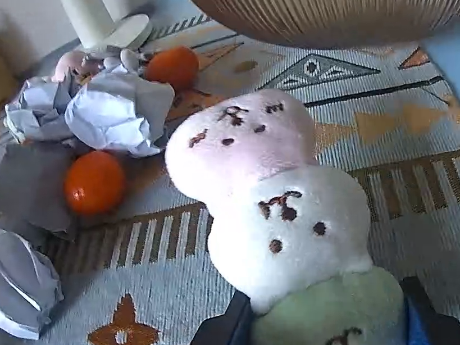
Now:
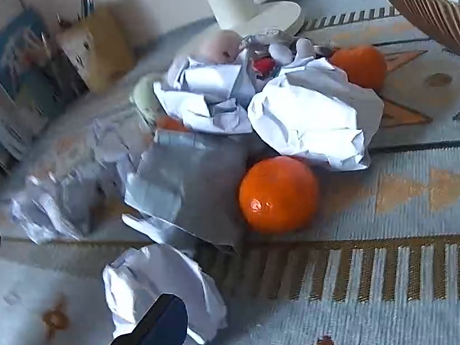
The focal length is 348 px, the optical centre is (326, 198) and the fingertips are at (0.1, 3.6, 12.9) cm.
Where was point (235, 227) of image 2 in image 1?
[68, 216]
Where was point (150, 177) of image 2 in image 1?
[1, 184]
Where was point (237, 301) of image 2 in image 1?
[72, 277]
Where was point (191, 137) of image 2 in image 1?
[29, 146]
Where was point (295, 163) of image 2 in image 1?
[103, 155]
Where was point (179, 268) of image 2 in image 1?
[19, 249]
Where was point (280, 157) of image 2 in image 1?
[94, 151]
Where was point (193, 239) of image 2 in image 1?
[38, 230]
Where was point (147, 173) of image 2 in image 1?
out of view
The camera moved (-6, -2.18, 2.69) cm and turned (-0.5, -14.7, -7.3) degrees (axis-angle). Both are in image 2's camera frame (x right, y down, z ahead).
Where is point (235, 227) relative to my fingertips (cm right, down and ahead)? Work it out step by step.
Match in image 1: (68, 216)
Lens distortion: too large to triangulate
Depth ~ 16.5 cm
Right of the camera ~ -4.4 cm
Down from the camera ~ 1.5 cm
From the fingertips = (right, down, depth) - fingertips = (-4.4, 1.5, 16.5) - (0.1, 3.6, 12.9) = (-4.5, -2.1, 3.6) cm
Is that point where the fingertips would close? no
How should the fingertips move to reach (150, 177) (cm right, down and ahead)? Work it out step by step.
Match in image 1: (1, 184)
Lens distortion: too large to triangulate
Depth ~ 14.6 cm
Right of the camera ~ -8.2 cm
Down from the camera ~ -0.9 cm
From the fingertips = (right, down, depth) - fingertips = (-8.2, -0.9, 14.6) - (0.1, 3.6, 12.9) = (-8.3, -4.5, 1.7) cm
Is that point where the fingertips would close? no
